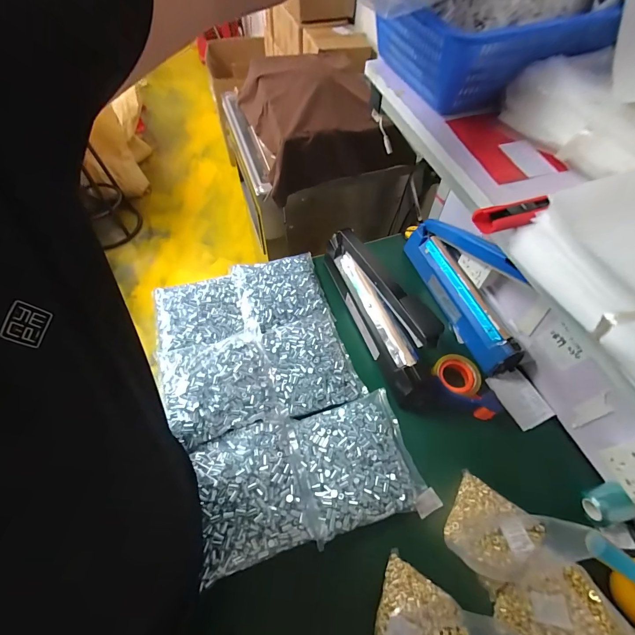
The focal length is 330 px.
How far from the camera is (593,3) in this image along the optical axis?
1.356 ft

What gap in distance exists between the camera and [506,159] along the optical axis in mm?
425

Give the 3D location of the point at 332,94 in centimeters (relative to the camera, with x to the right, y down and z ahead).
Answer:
(3.8, -55.3, 83.0)

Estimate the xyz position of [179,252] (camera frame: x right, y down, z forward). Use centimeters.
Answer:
(-76.6, -36.2, 186.0)

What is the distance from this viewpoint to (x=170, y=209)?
2001 mm

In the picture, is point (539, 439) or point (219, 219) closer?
point (539, 439)

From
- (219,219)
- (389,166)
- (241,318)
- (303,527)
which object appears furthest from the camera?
(219,219)

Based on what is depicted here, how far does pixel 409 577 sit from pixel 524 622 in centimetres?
16.4

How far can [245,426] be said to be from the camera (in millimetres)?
628

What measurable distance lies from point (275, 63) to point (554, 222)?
948mm

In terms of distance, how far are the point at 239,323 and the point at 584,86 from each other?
701 mm

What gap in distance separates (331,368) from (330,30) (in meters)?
1.124

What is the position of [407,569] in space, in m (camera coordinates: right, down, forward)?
(0.145, 0.407, 0.540)

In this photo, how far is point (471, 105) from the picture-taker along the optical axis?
467mm

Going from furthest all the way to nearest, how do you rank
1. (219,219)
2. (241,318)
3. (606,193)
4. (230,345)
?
1. (219,219)
2. (241,318)
3. (230,345)
4. (606,193)

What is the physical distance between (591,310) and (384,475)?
17.64 inches

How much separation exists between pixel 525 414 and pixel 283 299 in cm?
57.9

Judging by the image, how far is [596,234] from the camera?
31.6 centimetres

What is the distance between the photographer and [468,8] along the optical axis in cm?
42.1

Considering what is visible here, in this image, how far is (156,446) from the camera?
14.83 inches

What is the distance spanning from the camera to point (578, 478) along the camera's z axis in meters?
0.636

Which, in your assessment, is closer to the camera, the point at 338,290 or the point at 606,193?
the point at 606,193

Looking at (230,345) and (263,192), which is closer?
(230,345)
